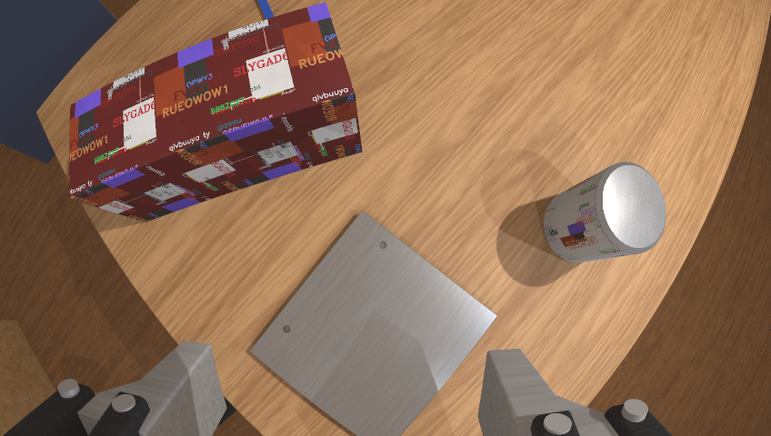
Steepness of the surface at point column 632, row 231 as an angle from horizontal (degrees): 0
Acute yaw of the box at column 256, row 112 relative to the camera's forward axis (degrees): 68
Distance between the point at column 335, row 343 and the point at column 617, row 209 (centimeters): 26.0
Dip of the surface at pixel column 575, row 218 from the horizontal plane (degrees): 90
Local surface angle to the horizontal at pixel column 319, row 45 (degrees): 0
